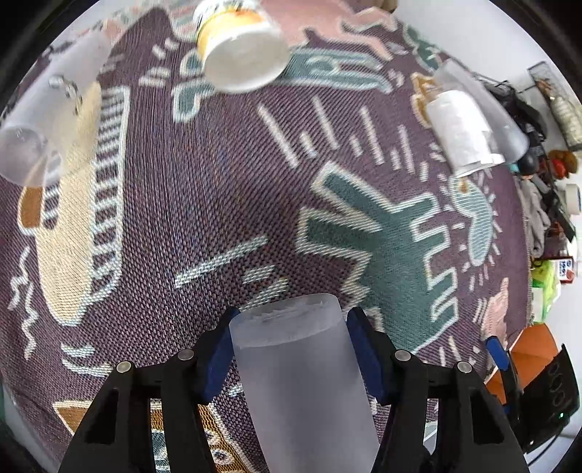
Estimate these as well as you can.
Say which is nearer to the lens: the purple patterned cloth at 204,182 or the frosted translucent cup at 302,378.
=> frosted translucent cup
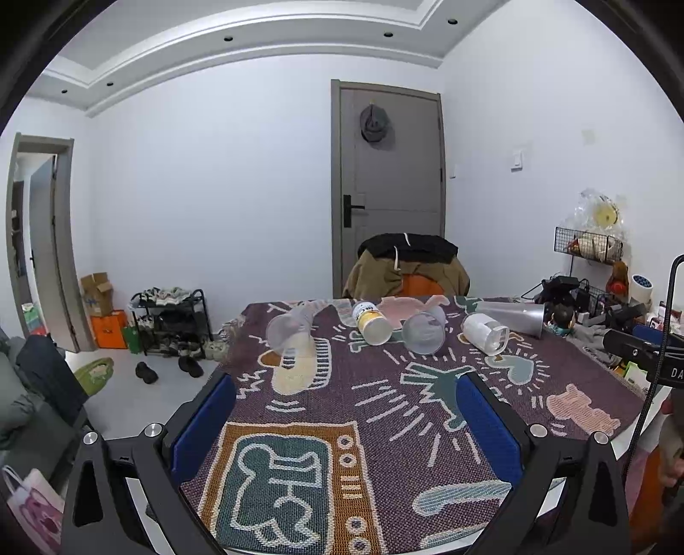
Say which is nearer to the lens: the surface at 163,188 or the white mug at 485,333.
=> white mug at 485,333
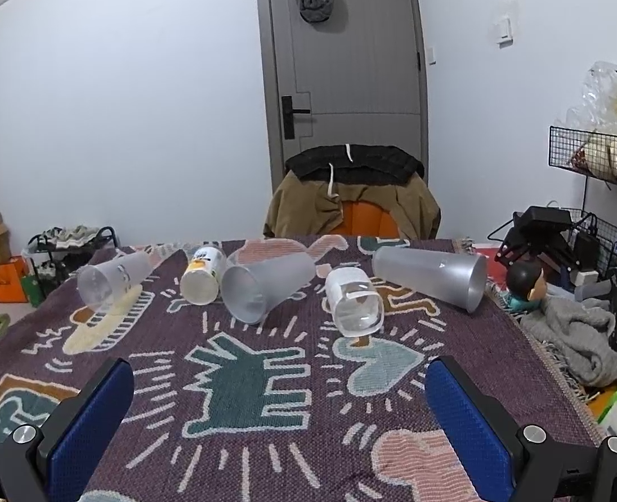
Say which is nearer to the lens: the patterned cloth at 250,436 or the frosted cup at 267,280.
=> patterned cloth
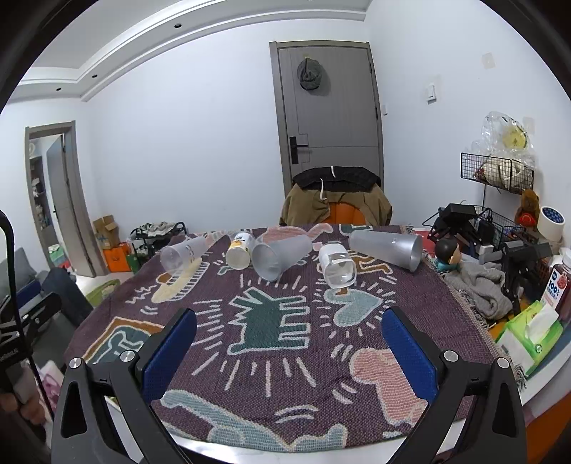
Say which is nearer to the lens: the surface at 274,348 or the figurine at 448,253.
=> surface at 274,348
